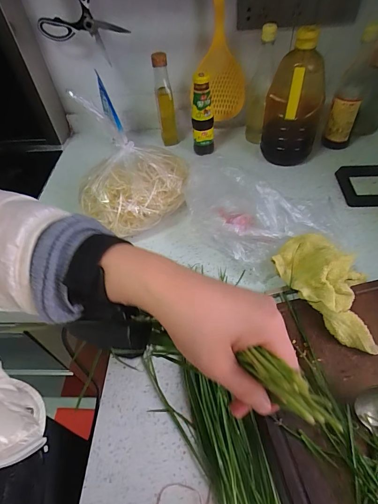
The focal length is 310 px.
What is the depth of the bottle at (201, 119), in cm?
76.0
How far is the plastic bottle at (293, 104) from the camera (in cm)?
71.3
